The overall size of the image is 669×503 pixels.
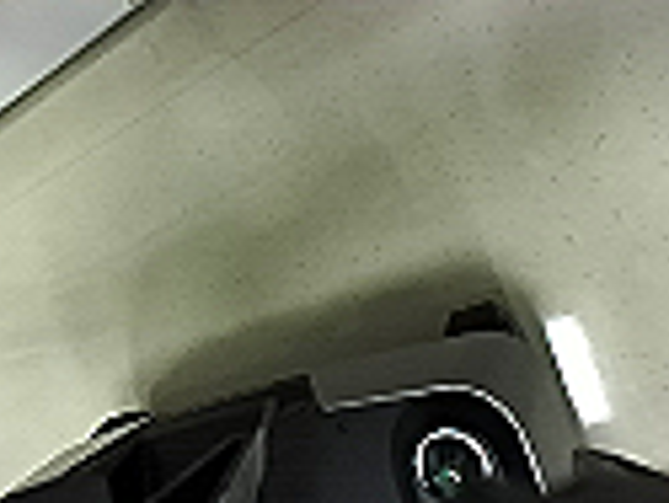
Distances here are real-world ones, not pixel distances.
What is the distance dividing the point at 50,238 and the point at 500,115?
2.715ft

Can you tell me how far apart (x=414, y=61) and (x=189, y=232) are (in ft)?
1.444

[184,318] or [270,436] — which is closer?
[270,436]

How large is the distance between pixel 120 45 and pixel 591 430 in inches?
36.28

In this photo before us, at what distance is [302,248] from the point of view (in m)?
0.722

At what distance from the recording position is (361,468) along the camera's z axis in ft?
1.259

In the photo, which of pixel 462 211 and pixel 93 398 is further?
pixel 93 398

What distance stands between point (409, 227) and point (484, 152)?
0.450 ft

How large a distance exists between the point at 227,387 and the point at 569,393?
0.497 m

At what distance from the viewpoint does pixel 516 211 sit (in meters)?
0.608

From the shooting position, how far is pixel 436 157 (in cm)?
64.5

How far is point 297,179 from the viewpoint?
72.4 centimetres

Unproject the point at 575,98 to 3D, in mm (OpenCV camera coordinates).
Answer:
(293, -186, 583)

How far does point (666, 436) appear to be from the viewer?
0.538 metres

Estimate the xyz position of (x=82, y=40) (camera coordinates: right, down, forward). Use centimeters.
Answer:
(-41.7, -35.2, 80.7)

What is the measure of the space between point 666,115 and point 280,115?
499 mm

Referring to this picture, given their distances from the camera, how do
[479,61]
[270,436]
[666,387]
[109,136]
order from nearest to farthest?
[270,436] < [666,387] < [479,61] < [109,136]

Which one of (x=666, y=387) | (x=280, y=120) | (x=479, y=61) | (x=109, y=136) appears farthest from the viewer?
(x=109, y=136)

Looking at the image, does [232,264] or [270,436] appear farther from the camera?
[232,264]

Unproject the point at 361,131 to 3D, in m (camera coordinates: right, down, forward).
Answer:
(0.038, -0.171, 0.685)

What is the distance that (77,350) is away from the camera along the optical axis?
0.906 metres

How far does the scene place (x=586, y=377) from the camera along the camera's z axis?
0.573 metres

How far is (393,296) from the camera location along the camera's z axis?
2.194ft
